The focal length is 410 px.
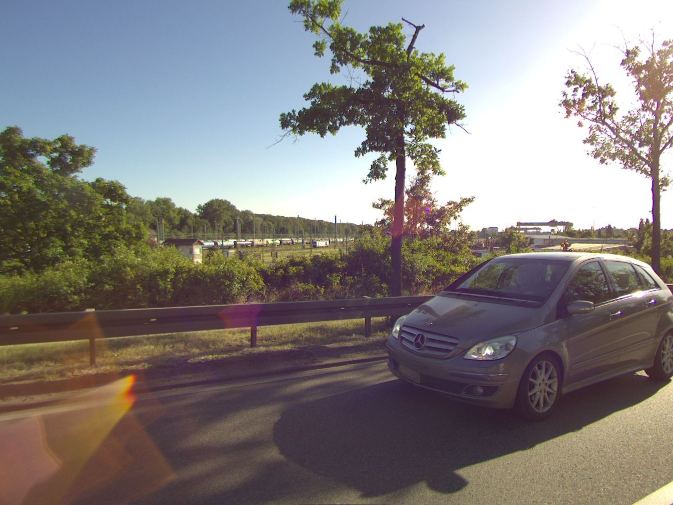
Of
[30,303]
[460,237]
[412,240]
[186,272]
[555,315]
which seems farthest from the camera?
[460,237]

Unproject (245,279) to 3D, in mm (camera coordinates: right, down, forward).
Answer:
(-2242, 638, 10212)

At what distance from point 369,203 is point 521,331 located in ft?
44.2

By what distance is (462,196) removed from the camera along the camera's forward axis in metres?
16.2

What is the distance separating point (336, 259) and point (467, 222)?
21.0 feet

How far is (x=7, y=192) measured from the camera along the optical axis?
13681 millimetres

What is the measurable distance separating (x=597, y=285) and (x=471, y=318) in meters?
1.49

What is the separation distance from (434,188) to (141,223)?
11027 millimetres

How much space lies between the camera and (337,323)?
26.0 feet

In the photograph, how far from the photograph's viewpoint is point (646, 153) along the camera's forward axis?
14302 millimetres

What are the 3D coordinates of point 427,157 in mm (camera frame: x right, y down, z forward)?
(1805, -1792, 8121)

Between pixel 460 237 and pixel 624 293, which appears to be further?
pixel 460 237

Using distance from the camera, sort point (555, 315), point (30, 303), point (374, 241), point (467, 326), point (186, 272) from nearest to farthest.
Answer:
point (555, 315)
point (467, 326)
point (30, 303)
point (186, 272)
point (374, 241)

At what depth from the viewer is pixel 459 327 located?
206 inches

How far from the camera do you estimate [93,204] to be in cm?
1267

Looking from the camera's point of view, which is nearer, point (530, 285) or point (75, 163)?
point (530, 285)

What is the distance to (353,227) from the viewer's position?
671 inches

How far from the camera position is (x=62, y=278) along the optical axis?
27.2 feet

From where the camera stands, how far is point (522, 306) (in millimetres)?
4678

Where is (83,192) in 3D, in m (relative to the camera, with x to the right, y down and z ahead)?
(-7.53, -1.70, 12.51)

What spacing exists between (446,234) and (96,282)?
1164 centimetres

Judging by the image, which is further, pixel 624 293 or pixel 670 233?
pixel 670 233

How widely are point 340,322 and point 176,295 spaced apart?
3967 millimetres
